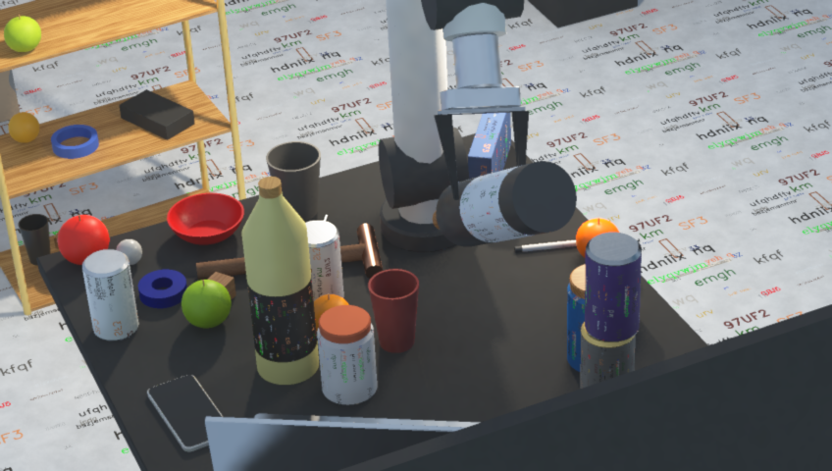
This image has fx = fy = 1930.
The segment joining the point at column 609, row 269 and the bottle located at column 280, row 288 has a length of 54 centimeters.
The range from the camera to the point at column 385, row 187 is 295 centimeters.
The bottle located at column 280, row 288 is at a depth of 260 centimeters.
